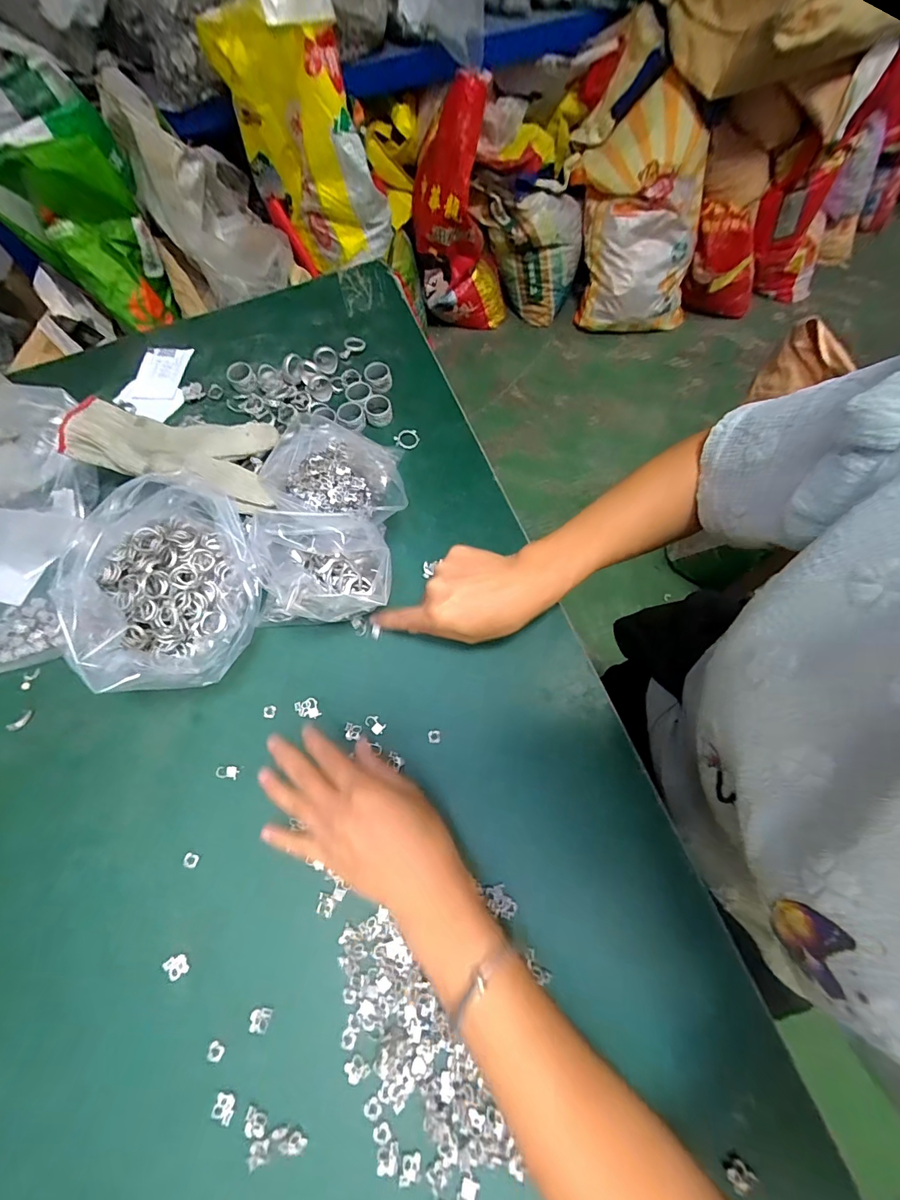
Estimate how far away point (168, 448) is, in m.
0.425
